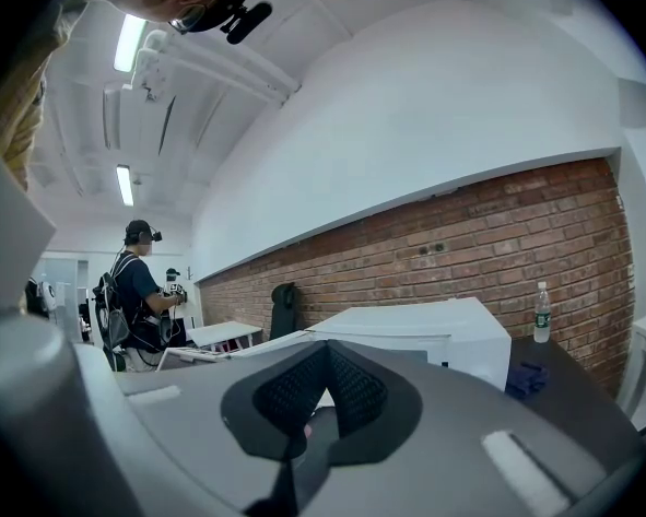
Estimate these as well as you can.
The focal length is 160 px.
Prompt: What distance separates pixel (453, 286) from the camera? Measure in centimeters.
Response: Roughly 58.5 centimeters.

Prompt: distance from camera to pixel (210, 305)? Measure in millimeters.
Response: Roughly 2925 millimeters.

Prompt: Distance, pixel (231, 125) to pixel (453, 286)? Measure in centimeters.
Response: Roughly 272.7 centimeters.

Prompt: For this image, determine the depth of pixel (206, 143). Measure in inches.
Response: Roughly 71.0 inches.

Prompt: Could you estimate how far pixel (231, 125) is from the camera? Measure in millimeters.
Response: Roughly 1628 millimeters.

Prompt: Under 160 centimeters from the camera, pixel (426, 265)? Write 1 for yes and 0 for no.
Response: 1

